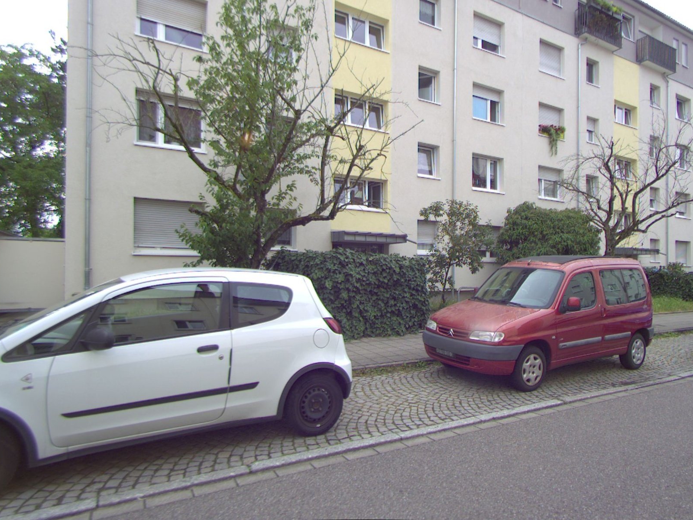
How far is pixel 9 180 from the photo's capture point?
32.4 meters

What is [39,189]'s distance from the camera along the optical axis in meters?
28.9

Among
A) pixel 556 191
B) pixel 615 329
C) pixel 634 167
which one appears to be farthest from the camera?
pixel 634 167

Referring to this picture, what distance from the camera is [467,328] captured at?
5.54m

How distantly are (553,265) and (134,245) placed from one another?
33.6ft

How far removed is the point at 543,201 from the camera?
18858mm

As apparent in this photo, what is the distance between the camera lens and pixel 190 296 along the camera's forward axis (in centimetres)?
393

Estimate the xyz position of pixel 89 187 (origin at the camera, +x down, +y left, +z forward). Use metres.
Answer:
(-1.73, 6.37, 10.94)

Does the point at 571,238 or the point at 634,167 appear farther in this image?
the point at 634,167

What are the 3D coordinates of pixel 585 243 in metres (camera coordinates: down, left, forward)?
(-0.56, -8.51, 14.81)

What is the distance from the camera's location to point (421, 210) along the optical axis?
12.9m

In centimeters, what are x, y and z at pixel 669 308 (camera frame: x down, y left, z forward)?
(159, -1113, 1415)

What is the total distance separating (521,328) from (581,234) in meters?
11.3

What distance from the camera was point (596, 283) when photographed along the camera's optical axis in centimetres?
627

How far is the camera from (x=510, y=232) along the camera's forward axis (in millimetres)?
15466

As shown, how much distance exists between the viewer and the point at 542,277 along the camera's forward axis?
770 centimetres

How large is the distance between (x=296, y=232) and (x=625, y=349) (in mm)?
9341

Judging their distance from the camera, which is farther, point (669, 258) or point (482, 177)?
point (669, 258)

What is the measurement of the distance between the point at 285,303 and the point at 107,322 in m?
1.42

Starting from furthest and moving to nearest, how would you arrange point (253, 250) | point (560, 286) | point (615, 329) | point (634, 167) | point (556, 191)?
1. point (634, 167)
2. point (556, 191)
3. point (253, 250)
4. point (615, 329)
5. point (560, 286)

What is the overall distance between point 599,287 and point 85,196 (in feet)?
37.2

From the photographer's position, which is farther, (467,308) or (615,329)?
(615,329)

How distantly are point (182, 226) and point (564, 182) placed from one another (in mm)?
13499
